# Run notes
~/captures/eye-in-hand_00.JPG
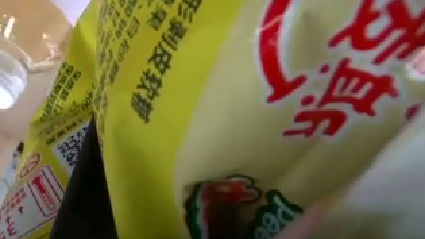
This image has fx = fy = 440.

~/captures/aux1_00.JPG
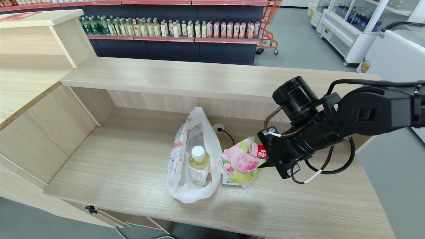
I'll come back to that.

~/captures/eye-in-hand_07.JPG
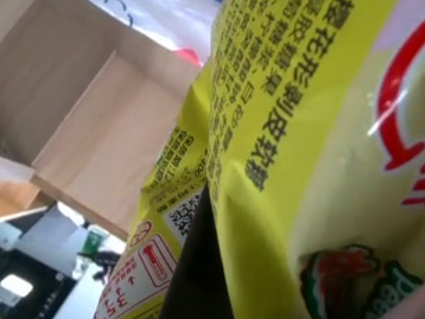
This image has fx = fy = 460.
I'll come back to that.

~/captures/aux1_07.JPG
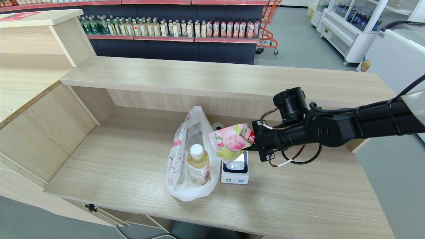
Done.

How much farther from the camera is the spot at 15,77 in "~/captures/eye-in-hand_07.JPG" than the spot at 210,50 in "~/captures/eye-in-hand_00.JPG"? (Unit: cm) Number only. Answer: 65.6
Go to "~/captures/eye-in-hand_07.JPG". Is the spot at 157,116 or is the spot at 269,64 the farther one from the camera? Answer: spot at 157,116
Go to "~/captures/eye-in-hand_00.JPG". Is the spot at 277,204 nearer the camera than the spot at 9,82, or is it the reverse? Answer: spot at 277,204
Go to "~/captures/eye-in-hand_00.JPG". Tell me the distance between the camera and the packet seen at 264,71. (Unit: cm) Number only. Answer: 5.7
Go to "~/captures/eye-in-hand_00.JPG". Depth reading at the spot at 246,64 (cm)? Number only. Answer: 5.7
